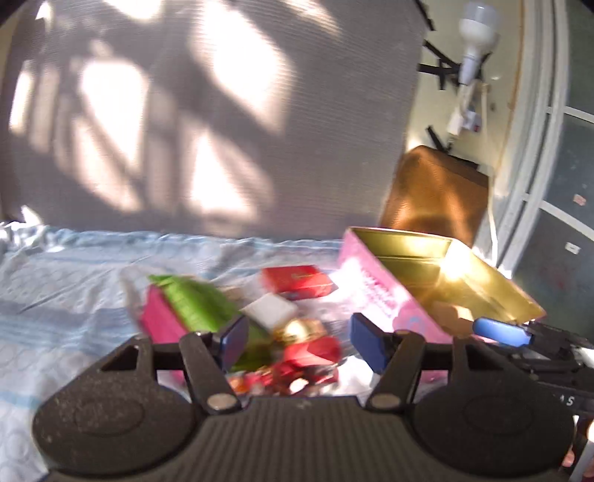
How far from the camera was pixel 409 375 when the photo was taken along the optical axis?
7.0 centimetres

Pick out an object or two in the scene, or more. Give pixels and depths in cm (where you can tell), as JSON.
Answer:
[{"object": "pale blue patterned cloth", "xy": [74, 267], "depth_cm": 31.1}, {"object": "glass door", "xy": [557, 223]}, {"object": "green packet", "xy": [193, 304], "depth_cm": 22.5}, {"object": "red box", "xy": [295, 282], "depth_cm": 38.5}]

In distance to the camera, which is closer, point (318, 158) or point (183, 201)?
point (183, 201)

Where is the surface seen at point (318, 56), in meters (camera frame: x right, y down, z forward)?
(0.024, -0.315, 0.357)

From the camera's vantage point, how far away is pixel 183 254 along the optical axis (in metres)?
0.414

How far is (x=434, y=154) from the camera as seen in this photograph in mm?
501

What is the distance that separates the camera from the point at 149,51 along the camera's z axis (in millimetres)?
272

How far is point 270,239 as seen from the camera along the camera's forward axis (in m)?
0.501

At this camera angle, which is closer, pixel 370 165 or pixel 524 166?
pixel 370 165

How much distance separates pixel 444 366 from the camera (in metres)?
0.085

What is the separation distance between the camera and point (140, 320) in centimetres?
26.1

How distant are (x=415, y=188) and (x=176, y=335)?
50.3cm

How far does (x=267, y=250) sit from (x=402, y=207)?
29.0 cm

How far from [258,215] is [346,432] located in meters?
0.446

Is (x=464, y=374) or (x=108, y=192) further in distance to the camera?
(x=108, y=192)

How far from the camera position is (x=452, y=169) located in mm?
529

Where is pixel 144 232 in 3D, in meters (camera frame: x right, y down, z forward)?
(-0.266, -0.037, 0.409)

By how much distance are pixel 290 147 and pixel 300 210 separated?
11.7cm
